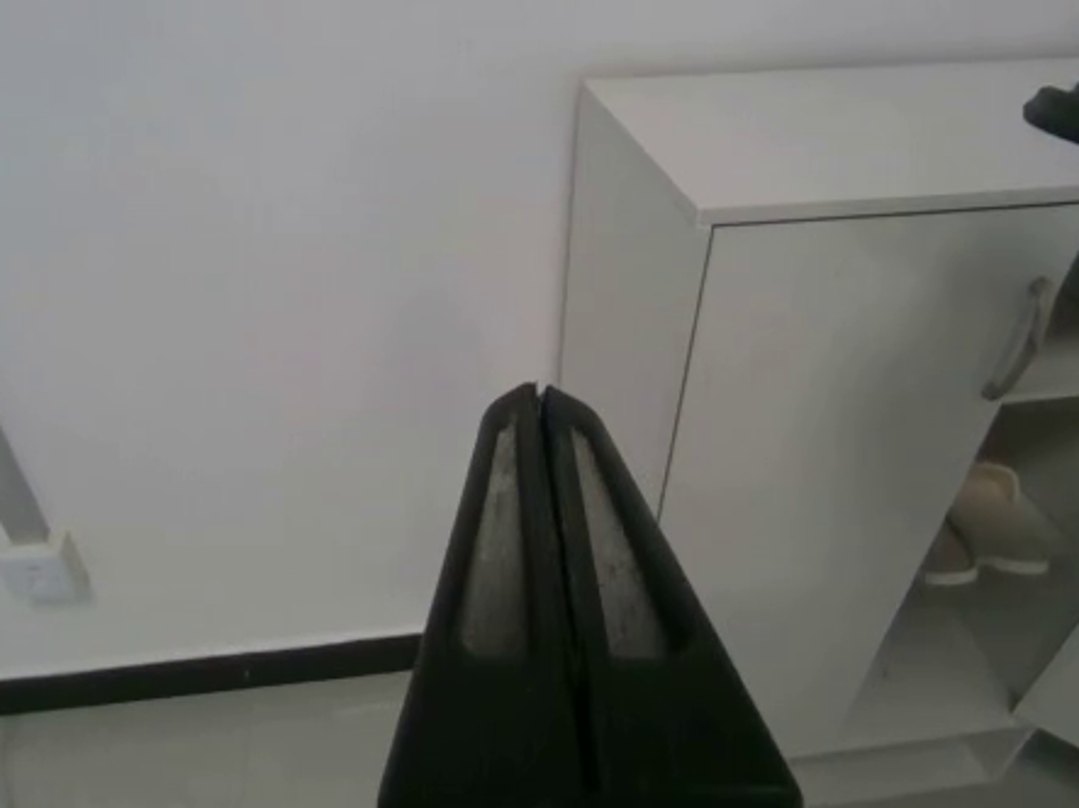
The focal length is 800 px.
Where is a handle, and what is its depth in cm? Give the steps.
Location: (1031, 327)
Edges: (997, 400), (1050, 280)
Span in pixels = √((1050 − 997)² + (400 − 280)²) = 131 px
Physical span ≈ 8.7 cm
Distance from the camera = focal length × physical span / span in pixels = 800 × 8.7 / 131 = 53.1 cm
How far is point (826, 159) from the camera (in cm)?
49.6
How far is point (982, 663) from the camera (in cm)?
93.2
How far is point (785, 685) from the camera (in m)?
0.752
